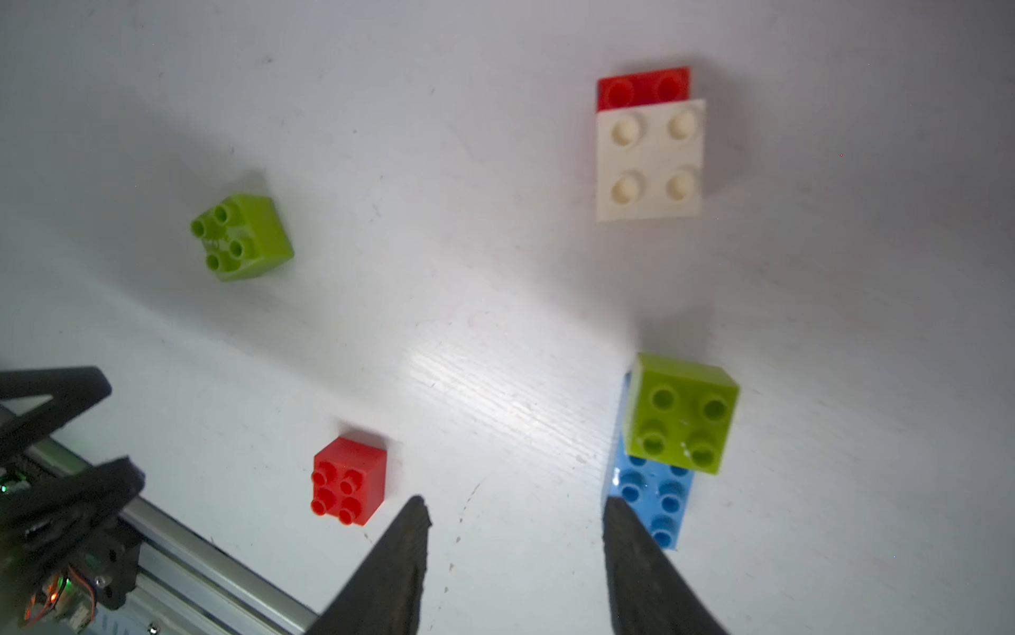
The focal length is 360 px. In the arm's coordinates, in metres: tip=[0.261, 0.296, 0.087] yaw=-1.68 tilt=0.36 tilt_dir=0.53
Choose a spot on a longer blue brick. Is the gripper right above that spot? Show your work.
Longer blue brick: pixel (653, 495)
Going straight down, the gripper lands at: (543, 398)
Offset right in the image ≈ 0.049 m
Offset up in the image ≈ -0.029 m
Image right, in the arm's axes = (cos(yaw), sin(yaw)) = (cos(-1.68), sin(-1.68)) = (-0.109, -0.994)
Image up, in the arm's axes = (-sin(yaw), cos(yaw)) = (0.994, -0.109)
Move = offset right · image right + offset up · image up = 0.049 · (-0.109, -0.994) + (-0.029) · (0.994, -0.109) = (-0.034, -0.046) m
Target = tip + move = (0.261, 0.296) + (-0.034, -0.046) = (0.227, 0.250) m
Distance to move = √((-0.034)² + (-0.046)²) = 0.057 m
Lined up (within 0.02 m)? 0.057 ≥ 0.02, so no
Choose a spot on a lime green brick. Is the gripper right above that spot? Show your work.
Lime green brick: pixel (680, 412)
Going straight down, the gripper lands at: (543, 398)
Offset right in the image ≈ 0.052 m
Offset up in the image ≈ 0.015 m (measured in the arm's xy plane; from this camera angle, the point appears below the landing spot)
Image right, in the arm's axes = (cos(yaw), sin(yaw)) = (cos(-1.68), sin(-1.68)) = (-0.109, -0.994)
Image up, in the arm's axes = (-sin(yaw), cos(yaw)) = (0.994, -0.109)
Move = offset right · image right + offset up · image up = 0.052 · (-0.109, -0.994) + 0.015 · (0.994, -0.109) = (0.009, -0.053) m
Target = tip + move = (0.261, 0.296) + (0.009, -0.053) = (0.270, 0.243) m
Distance to move = √(0.009² + (-0.053)²) = 0.054 m
Lined up (within 0.02 m)? 0.054 ≥ 0.02, so no
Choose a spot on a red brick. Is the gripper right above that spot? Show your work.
Red brick: pixel (642, 88)
Going straight down, the gripper lands at: (543, 398)
Offset right in the image ≈ 0.034 m
Offset up in the image ≈ 0.116 m
Image right, in the arm's axes = (cos(yaw), sin(yaw)) = (cos(-1.68), sin(-1.68)) = (-0.109, -0.994)
Image up, in the arm's axes = (-sin(yaw), cos(yaw)) = (0.994, -0.109)
Move = offset right · image right + offset up · image up = 0.034 · (-0.109, -0.994) + 0.116 · (0.994, -0.109) = (0.112, -0.046) m
Target = tip + move = (0.261, 0.296) + (0.112, -0.046) = (0.373, 0.250) m
Distance to move = √(0.112² + (-0.046)²) = 0.121 m
Lined up (within 0.02 m)? 0.121 ≥ 0.02, so no
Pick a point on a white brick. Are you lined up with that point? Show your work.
White brick: pixel (647, 160)
Going straight down, the gripper lands at: (543, 398)
Offset right in the image ≈ 0.034 m
Offset up in the image ≈ 0.091 m
Image right, in the arm's axes = (cos(yaw), sin(yaw)) = (cos(-1.68), sin(-1.68)) = (-0.109, -0.994)
Image up, in the arm's axes = (-sin(yaw), cos(yaw)) = (0.994, -0.109)
Move = offset right · image right + offset up · image up = 0.034 · (-0.109, -0.994) + 0.091 · (0.994, -0.109) = (0.087, -0.044) m
Target = tip + move = (0.261, 0.296) + (0.087, -0.044) = (0.348, 0.252) m
Distance to move = √(0.087² + (-0.044)²) = 0.097 m
Lined up (within 0.02 m)? 0.097 ≥ 0.02, so no
